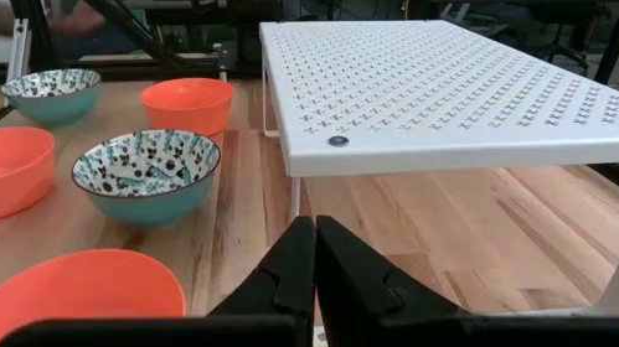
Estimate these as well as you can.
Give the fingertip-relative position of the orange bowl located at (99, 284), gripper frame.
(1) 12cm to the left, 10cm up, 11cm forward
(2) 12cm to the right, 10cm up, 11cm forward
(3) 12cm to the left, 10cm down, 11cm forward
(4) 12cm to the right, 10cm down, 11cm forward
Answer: 3
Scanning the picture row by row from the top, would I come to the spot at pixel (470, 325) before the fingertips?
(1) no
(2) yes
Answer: 1
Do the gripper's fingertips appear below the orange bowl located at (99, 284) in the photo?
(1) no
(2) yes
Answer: 1
